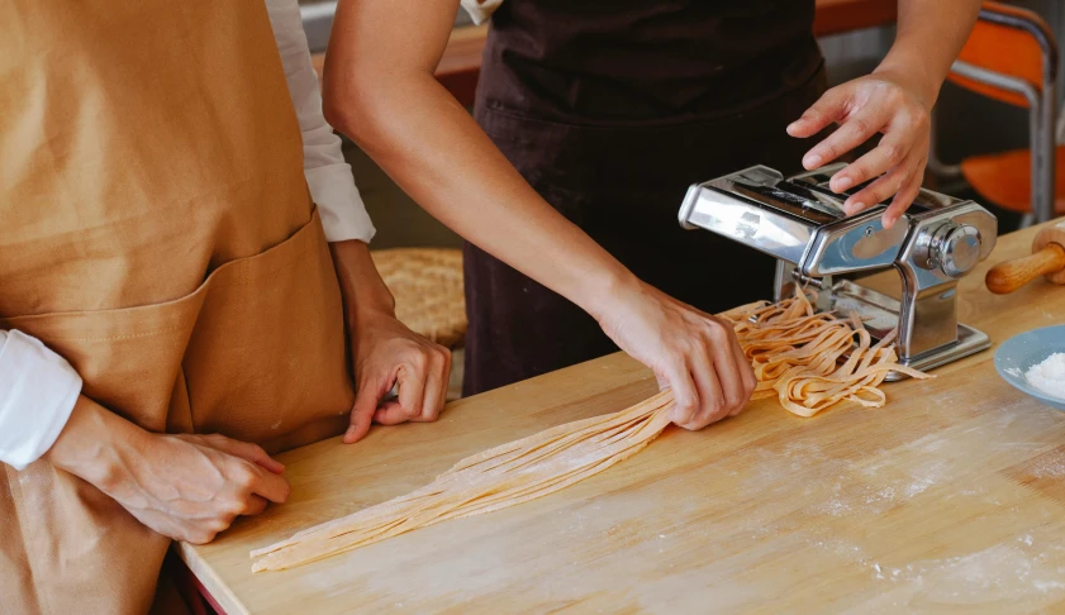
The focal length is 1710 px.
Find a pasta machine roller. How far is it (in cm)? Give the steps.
Location: (856, 249)
Edges: (692, 186), (988, 338)
Span in pixels = √((988 - 692)² + (338 - 186)²) = 333 px
Physical span ≈ 23.0 cm
Distance = focal length × physical span / span in pixels = 1710 × 23.0 / 333 = 118.1 cm
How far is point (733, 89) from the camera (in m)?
1.389
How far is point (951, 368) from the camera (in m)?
1.208
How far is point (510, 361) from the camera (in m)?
1.504
